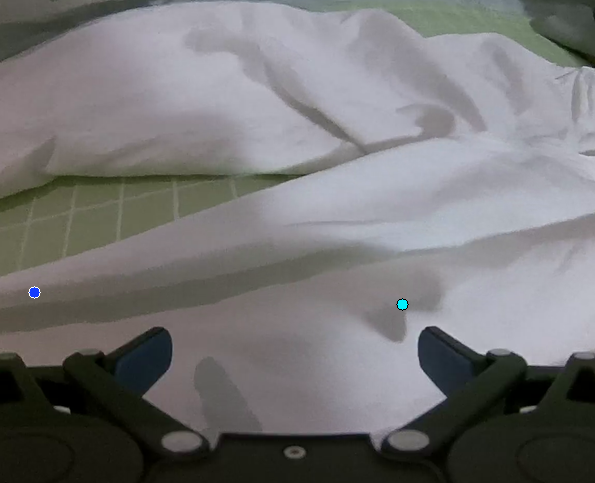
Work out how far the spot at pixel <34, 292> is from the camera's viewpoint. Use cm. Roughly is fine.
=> 17 cm.
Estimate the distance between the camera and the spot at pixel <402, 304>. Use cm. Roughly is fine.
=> 17 cm.
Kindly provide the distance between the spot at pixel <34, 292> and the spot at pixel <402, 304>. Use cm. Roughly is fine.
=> 19 cm.
